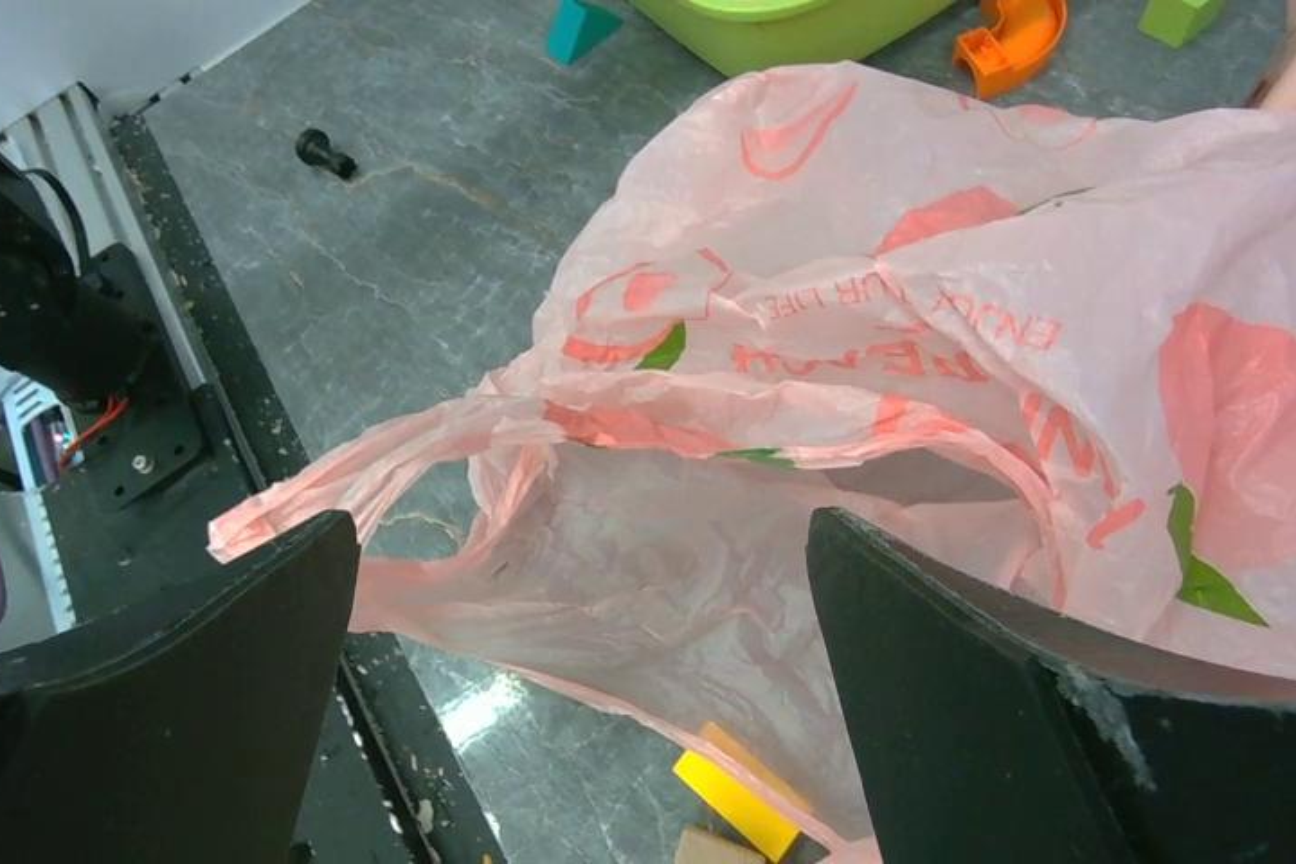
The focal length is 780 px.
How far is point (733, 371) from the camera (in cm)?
26.9
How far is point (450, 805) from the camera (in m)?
0.34
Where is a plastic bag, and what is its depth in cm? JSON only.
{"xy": [909, 360], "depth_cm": 22.5}
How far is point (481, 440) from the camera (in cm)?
23.5
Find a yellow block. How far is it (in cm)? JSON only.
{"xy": [738, 792], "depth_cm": 29.6}
